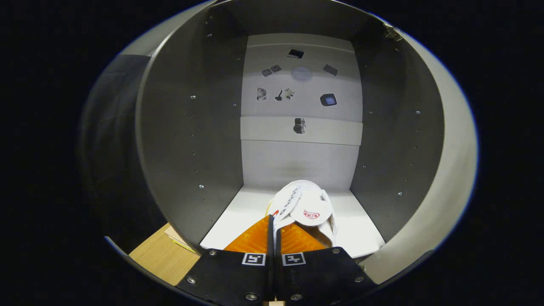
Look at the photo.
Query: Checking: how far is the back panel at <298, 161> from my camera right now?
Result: 38.4 centimeters.
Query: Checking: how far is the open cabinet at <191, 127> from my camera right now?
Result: 17.6 centimeters.
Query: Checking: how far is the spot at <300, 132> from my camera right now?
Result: 35.9 centimeters.
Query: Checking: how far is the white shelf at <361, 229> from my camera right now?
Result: 20.4 centimeters.
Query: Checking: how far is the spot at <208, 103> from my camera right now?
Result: 20.6 centimeters.
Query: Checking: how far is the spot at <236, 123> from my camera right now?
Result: 34.0 centimeters.
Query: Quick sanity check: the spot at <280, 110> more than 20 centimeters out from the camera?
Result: Yes.
